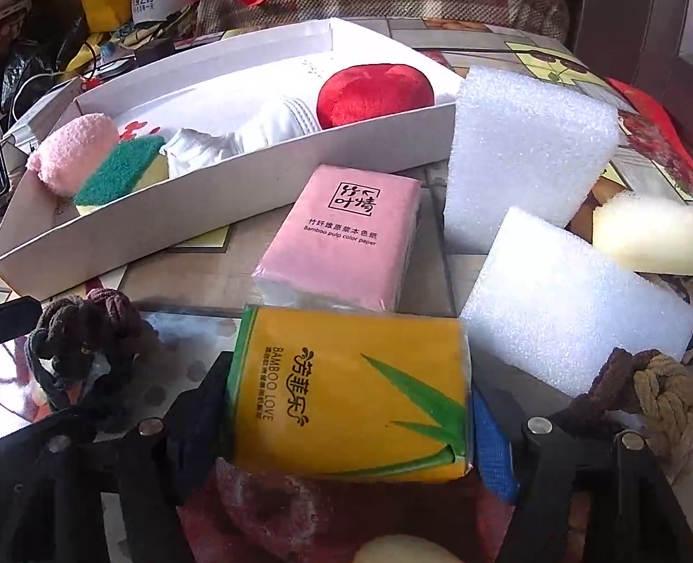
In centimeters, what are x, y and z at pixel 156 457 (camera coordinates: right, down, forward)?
(-4.3, 4.0, 6.3)

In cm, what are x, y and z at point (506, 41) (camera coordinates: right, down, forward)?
(22.0, -32.3, 35.6)

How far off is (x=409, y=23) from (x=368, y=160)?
1.282ft

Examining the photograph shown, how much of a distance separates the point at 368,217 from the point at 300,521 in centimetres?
11.1

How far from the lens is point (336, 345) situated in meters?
0.097

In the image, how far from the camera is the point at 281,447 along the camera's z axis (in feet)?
0.275

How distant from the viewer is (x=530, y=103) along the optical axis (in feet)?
0.264

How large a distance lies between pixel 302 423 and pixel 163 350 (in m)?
0.079

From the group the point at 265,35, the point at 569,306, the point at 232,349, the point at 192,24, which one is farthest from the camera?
the point at 192,24

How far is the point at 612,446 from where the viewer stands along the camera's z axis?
0.062m

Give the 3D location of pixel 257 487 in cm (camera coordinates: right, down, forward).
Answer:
(-2.9, 6.8, 9.8)

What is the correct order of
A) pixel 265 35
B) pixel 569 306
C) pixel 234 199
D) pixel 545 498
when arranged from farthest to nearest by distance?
pixel 265 35 > pixel 234 199 > pixel 569 306 > pixel 545 498

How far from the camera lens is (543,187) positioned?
0.101 meters

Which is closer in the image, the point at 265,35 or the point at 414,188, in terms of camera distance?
the point at 414,188

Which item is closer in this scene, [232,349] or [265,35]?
[232,349]

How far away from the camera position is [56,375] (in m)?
0.095

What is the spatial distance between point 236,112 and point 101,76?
412 millimetres

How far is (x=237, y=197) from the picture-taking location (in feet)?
0.517

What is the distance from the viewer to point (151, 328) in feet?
0.441

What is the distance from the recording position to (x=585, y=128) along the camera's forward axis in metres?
0.076

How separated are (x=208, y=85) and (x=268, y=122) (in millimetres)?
199

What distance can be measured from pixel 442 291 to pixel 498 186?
0.168 ft

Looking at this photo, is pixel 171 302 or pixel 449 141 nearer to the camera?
pixel 171 302
